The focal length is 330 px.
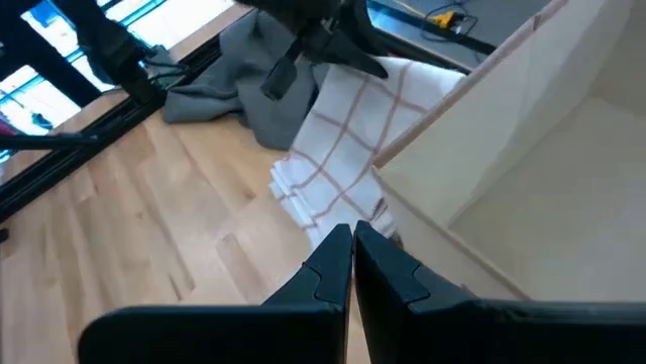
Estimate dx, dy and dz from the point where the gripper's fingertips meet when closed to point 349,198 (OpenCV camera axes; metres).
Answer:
(0.021, 0.001, 0.285)

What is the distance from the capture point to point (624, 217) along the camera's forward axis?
0.307m

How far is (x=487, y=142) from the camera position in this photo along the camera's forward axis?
0.900ft

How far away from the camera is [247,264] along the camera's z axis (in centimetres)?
41.6

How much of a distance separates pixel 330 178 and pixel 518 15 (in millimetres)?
1788

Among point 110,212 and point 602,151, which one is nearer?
point 602,151

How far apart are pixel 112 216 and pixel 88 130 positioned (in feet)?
0.753

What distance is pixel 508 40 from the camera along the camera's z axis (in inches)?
8.19

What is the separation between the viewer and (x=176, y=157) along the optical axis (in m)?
0.569

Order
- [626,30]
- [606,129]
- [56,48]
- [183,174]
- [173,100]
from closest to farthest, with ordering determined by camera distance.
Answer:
1. [626,30]
2. [606,129]
3. [183,174]
4. [173,100]
5. [56,48]

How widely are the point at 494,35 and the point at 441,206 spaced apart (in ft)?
5.530

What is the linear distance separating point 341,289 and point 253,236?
391mm

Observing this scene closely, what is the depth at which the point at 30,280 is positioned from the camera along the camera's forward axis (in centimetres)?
50.8

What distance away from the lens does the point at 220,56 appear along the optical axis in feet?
2.268

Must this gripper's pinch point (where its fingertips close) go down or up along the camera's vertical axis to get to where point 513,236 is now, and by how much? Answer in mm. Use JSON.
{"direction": "down", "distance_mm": 36}

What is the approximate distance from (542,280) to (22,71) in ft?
3.739

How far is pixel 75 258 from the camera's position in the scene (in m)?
0.508

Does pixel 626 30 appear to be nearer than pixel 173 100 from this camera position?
Yes

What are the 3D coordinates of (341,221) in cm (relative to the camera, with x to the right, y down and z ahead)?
(2.2, 4.7, 39.3)

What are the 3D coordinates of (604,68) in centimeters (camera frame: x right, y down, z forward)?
(29.4, -11.9, 33.9)

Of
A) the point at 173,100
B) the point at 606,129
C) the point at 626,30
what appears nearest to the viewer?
the point at 626,30

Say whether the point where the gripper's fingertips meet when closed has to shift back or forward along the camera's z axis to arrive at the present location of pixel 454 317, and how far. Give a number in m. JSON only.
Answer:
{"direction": "back", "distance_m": 0.066}

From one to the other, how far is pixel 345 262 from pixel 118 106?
0.764 metres

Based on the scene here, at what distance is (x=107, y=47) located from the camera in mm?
539

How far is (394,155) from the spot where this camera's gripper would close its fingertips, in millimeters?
102

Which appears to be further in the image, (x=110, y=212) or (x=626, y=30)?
(x=110, y=212)

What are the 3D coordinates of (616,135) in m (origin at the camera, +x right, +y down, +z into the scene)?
(0.312, -0.049, 0.344)
